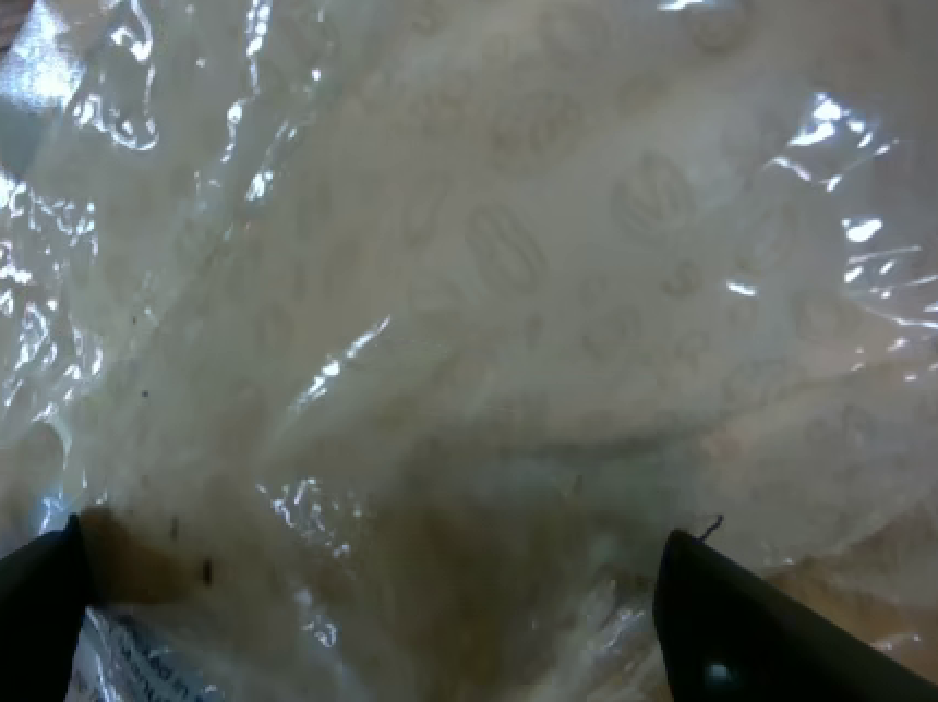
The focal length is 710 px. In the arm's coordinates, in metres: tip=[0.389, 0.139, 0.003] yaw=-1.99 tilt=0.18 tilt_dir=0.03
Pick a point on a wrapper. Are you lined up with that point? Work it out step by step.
Wrapper: pixel (480, 245)
Going straight down, the gripper lands at: (370, 559)
Gap right in the image: about 0.013 m
Gap up in the image: about 0.042 m
Image right, in the arm's axes = (cos(yaw), sin(yaw)) = (cos(-1.99), sin(-1.99)) = (-0.407, -0.913)
Image up, in the arm's axes = (-sin(yaw), cos(yaw)) = (0.913, -0.407)
Move = gap right * image right + gap up * image up = 0.013 * (-0.407, -0.913) + 0.042 * (0.913, -0.407) = (0.033, -0.029) m
New position = tip + move = (0.389, 0.139) + (0.033, -0.029) = (0.422, 0.110) m
Distance to move = sqrt(0.033^2 + (-0.029)^2) = 0.044 m
Lined up (within 0.02 m)? 0.044 >= 0.02, so no
